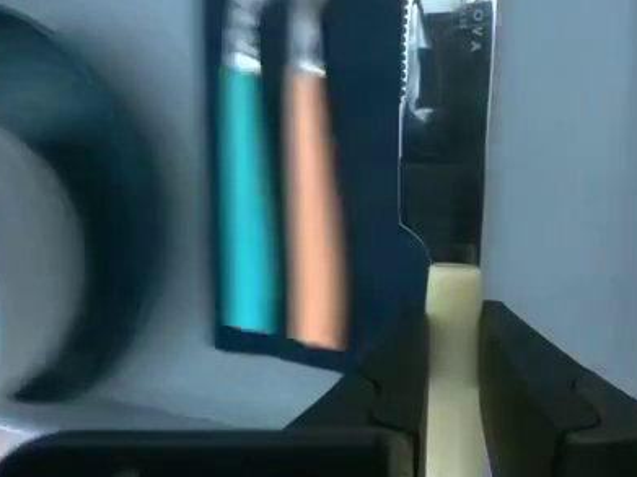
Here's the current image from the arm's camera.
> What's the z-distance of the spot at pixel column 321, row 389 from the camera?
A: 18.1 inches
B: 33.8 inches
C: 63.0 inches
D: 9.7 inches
D: 9.7 inches
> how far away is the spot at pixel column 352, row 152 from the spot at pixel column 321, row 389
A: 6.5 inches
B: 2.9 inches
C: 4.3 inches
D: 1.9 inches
C: 4.3 inches
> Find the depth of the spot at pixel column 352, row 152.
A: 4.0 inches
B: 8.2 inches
B: 8.2 inches
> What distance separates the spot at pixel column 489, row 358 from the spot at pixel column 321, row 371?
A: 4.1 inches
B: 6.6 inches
B: 6.6 inches
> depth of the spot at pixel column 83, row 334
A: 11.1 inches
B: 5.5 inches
A: 11.1 inches
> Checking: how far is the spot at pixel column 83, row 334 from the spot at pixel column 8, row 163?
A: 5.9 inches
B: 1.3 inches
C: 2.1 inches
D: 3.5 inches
D: 3.5 inches
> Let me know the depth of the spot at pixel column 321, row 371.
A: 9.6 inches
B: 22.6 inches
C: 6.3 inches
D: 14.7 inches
A: 9.6 inches
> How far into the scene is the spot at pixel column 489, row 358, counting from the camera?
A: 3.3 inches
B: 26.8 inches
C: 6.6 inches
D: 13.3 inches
A: 3.3 inches
